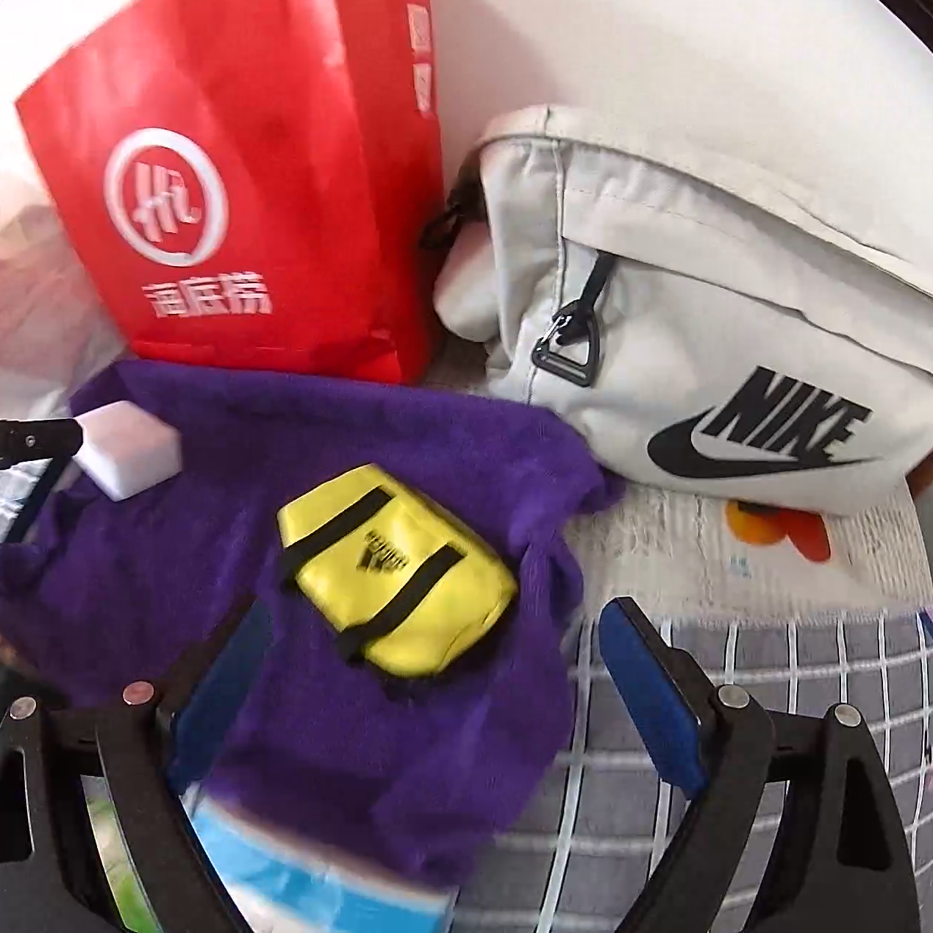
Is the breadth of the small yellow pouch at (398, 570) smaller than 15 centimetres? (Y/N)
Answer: Y
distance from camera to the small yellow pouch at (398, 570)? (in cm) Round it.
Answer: 19
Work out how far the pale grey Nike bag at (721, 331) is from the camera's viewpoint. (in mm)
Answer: 157
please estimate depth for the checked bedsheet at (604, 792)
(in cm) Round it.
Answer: 15
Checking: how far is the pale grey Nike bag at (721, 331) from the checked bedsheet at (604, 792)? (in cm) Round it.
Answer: 20
